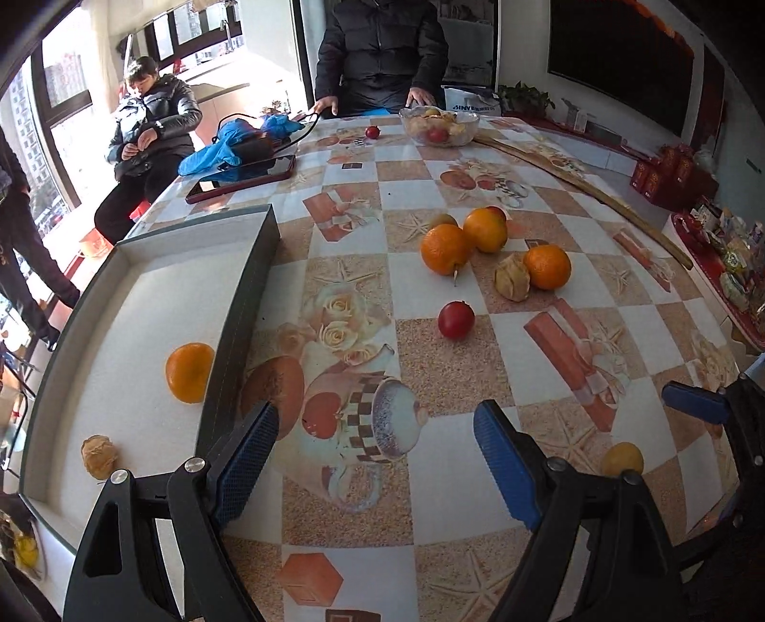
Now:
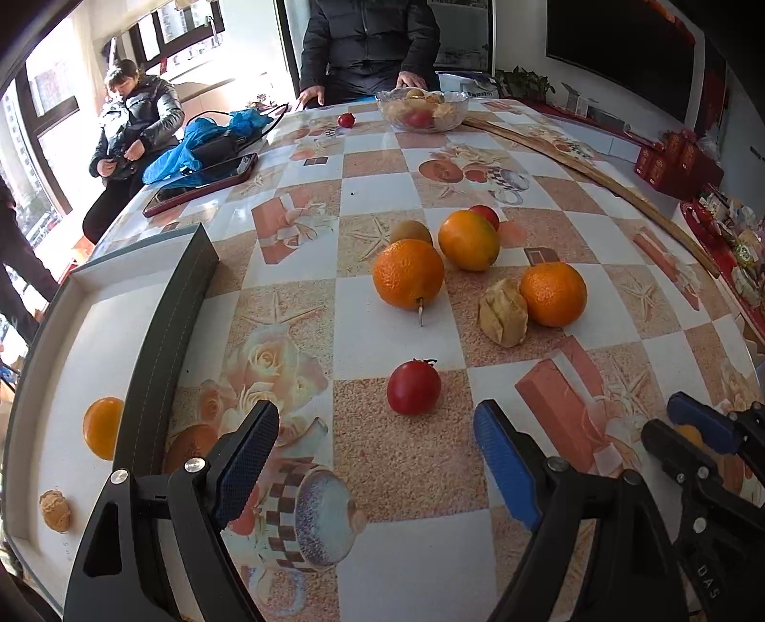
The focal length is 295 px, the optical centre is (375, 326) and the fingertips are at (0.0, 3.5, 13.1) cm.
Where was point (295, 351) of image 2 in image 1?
[363, 300]
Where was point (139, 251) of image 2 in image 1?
[202, 226]
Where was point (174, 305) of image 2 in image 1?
[255, 266]
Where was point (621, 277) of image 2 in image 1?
[601, 263]
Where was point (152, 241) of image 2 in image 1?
[211, 219]
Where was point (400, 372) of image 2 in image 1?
[446, 310]
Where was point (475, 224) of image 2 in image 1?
[491, 218]
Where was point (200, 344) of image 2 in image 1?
[272, 299]
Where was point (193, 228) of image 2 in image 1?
[263, 208]
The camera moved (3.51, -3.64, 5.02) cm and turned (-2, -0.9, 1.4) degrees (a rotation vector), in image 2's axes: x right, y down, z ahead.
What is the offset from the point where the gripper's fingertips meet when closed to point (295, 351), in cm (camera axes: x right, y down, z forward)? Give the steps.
In image 1: (363, 300)
Lens distortion: small
Without the rotation = (363, 300) rotated by (2, 0.9, -1.4) degrees = (367, 290)
Parallax in x = 367 − 295 = 72 px
Pixels from centre = 367 − 375 = -8 px
Depth = (focal length × move right − pixels from centre × move ahead) ÷ parallax = (295 × 3.51 − (-8) × 5.02) ÷ 72 = (1035.45 − (-40.16)) ÷ 72 = 1075.61 ÷ 72 = 14.9 cm
Right of the camera = (x − centre x) × depth ÷ focal length = (295 − 375) × 14.9 ÷ 295 = -4.0 cm
Down from the camera = (y − centre y) × depth ÷ focal length = (351 − 326) × 14.9 ÷ 295 = 1.3 cm
Offset = (right, down, depth) − fingertips = (-4.0, 1.3, 14.9) − (0.0, 3.5, 13.1) = (-4.0, -2.2, 1.8) cm
Between the fingers? no
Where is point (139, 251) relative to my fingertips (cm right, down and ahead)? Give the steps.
In image 1: (202, 226)
Lens distortion: too large to triangulate
Estimated depth ≈ 18.3 cm
Right of the camera ≈ -19.8 cm
Down from the camera ≈ -6.3 cm
Offset = (right, down, depth) − fingertips = (-19.8, -6.3, 18.3) − (0.0, 3.5, 13.1) = (-19.8, -9.8, 5.2) cm
Between the fingers? no
